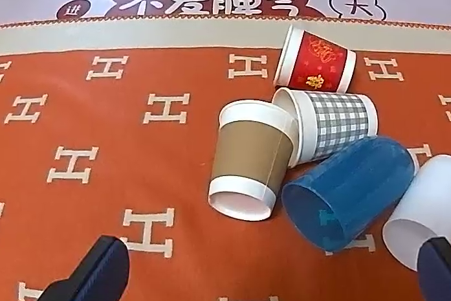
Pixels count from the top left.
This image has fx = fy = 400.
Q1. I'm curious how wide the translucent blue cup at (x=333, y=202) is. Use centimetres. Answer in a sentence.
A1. The translucent blue cup at (x=333, y=202) has a width of 6.3 cm.

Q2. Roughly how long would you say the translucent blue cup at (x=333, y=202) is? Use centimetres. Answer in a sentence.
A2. The real-world length of the translucent blue cup at (x=333, y=202) comes to approximately 11.8 cm.

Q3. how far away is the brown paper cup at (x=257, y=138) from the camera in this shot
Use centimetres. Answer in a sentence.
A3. The brown paper cup at (x=257, y=138) appears at a camera distance of 32.8 cm.

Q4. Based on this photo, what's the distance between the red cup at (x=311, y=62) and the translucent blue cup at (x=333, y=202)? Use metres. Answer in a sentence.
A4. In the real scene, the red cup at (x=311, y=62) and the translucent blue cup at (x=333, y=202) are separated by 0.176 m, point to point.

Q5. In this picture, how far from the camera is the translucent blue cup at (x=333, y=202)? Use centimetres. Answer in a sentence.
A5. The distance from the camera to the translucent blue cup at (x=333, y=202) is 29.1 cm.

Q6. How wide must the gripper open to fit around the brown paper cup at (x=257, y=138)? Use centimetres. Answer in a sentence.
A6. The span of the brown paper cup at (x=257, y=138) from edge to edge is 6.1 cm.

